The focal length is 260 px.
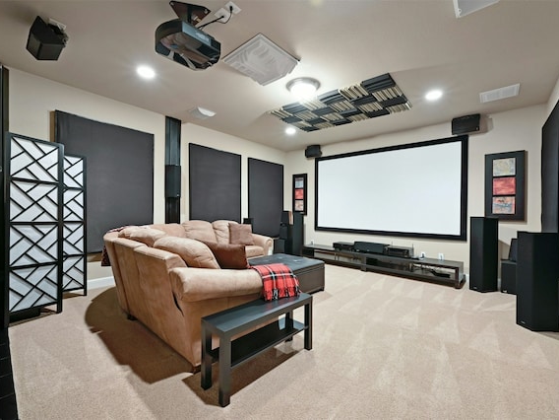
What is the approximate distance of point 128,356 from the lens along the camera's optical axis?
1961 millimetres

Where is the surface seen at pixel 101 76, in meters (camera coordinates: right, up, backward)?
(-2.03, 1.53, -2.95)

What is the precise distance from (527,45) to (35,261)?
16.6 ft

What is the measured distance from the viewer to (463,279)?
410 cm

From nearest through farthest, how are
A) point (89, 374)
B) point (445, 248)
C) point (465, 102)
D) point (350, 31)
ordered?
point (89, 374), point (350, 31), point (465, 102), point (445, 248)

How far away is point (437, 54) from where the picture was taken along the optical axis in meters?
2.54

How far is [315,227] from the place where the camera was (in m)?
6.21

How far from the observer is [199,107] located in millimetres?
3824

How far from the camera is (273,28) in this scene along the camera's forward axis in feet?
7.07

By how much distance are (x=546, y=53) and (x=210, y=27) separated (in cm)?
306

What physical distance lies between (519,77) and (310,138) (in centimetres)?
324

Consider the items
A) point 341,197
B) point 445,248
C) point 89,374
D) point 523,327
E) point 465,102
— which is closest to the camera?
point 89,374

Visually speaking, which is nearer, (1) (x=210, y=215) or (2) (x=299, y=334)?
(2) (x=299, y=334)

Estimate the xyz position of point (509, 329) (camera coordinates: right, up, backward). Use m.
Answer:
(2.17, -1.13, -2.56)

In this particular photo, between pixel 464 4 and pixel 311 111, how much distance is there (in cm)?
228

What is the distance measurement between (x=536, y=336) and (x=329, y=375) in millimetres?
2074

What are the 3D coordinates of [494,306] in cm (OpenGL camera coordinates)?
(254, -113, -319)

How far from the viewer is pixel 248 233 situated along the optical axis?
4817 mm

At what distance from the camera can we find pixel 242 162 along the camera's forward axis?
18.5 ft

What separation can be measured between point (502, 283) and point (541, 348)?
1723 millimetres

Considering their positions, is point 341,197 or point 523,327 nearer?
point 523,327

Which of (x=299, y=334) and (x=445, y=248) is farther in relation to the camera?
(x=445, y=248)

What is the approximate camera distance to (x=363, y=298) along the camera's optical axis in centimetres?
337
